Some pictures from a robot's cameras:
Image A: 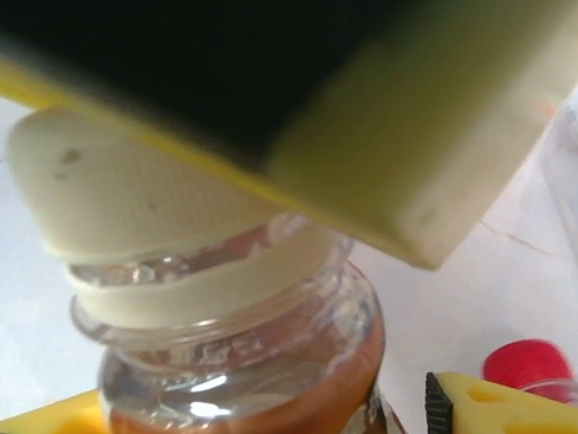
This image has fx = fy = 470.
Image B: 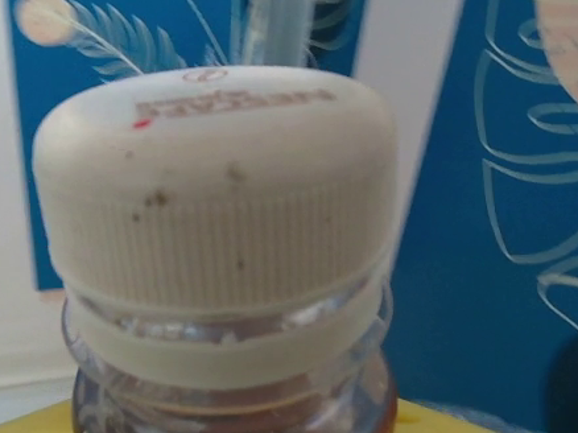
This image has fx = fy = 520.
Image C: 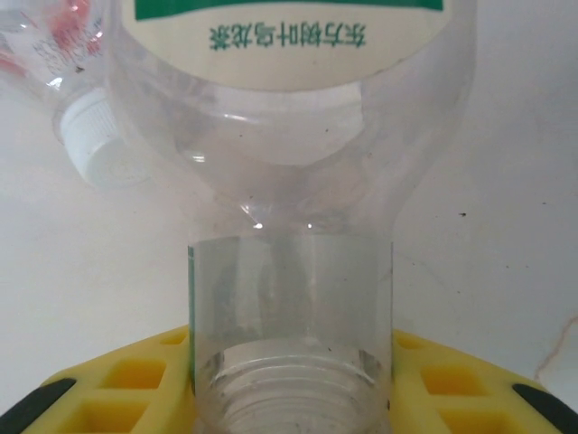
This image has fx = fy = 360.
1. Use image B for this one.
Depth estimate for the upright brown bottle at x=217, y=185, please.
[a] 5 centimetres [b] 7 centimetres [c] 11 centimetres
a
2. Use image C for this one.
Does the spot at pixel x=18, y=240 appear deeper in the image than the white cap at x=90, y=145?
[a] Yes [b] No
a
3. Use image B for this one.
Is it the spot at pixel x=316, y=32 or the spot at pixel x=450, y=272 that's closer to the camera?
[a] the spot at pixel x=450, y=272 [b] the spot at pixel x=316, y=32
a
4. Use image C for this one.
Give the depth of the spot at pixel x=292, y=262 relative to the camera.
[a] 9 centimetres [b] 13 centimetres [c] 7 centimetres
c
